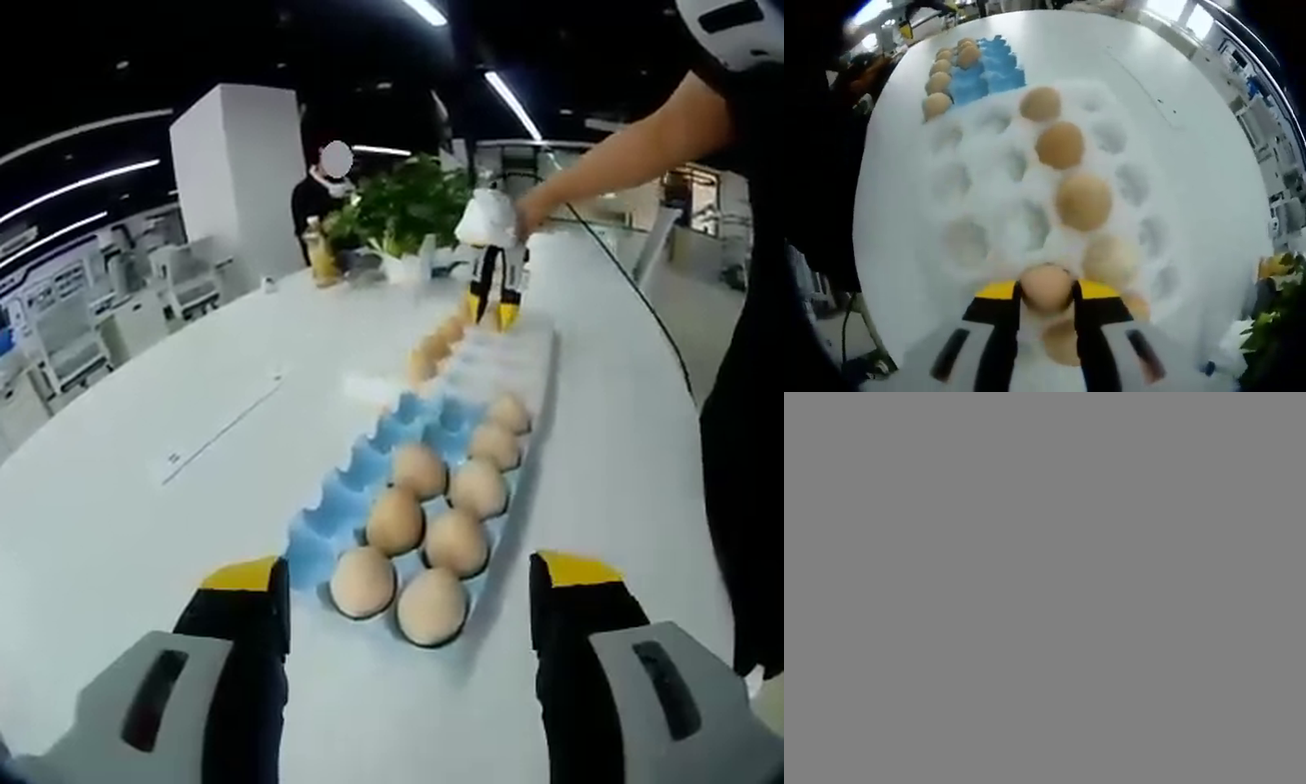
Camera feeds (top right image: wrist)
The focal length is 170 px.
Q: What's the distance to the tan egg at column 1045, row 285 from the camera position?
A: 92mm
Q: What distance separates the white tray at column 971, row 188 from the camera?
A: 131mm
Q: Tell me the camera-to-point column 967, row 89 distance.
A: 162mm
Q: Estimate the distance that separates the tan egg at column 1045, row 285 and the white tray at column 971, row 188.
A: 93mm
